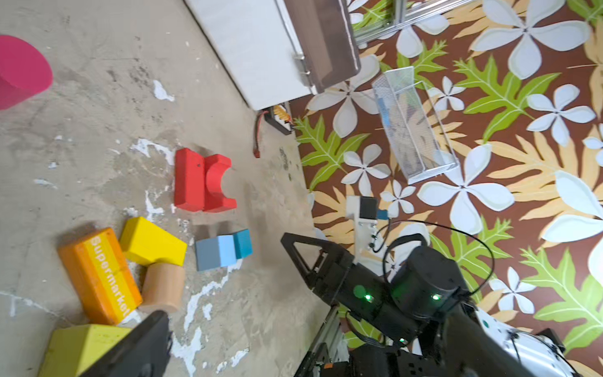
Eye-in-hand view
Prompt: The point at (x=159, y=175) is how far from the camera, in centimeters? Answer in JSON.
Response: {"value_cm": 27.7}

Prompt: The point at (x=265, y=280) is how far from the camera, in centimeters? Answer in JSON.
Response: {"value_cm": 44.4}

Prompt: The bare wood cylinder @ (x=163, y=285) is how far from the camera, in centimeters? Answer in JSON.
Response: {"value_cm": 22.4}

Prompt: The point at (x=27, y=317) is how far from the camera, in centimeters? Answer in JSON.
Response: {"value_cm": 16.0}

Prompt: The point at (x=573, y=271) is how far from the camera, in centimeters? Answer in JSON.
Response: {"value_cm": 66.5}

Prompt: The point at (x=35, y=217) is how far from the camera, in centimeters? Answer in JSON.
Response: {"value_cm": 17.3}

